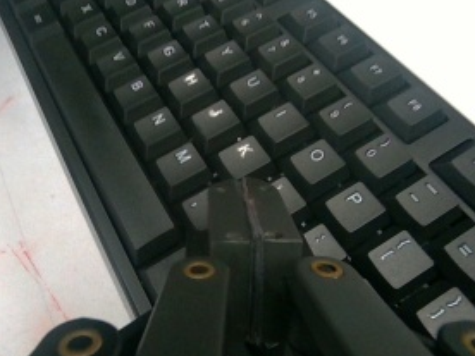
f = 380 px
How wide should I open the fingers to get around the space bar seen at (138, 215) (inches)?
0.6 inches

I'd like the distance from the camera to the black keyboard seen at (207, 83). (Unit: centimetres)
14.1 centimetres

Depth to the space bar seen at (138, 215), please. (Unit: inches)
4.8 inches

